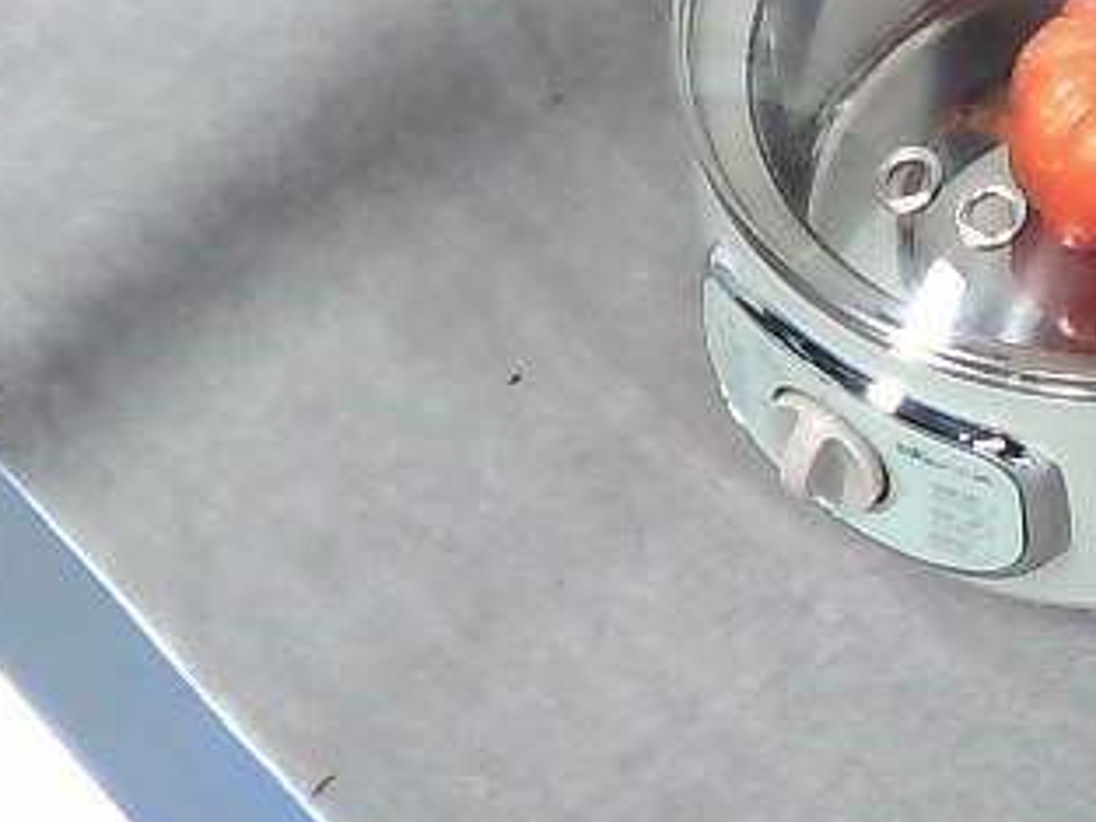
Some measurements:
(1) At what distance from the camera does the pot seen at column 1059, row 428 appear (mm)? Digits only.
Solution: 368
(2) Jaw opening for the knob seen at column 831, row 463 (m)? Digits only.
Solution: 0.035
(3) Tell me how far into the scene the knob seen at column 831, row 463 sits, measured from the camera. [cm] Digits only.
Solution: 41.6
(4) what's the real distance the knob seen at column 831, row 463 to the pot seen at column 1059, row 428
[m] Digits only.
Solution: 0.066
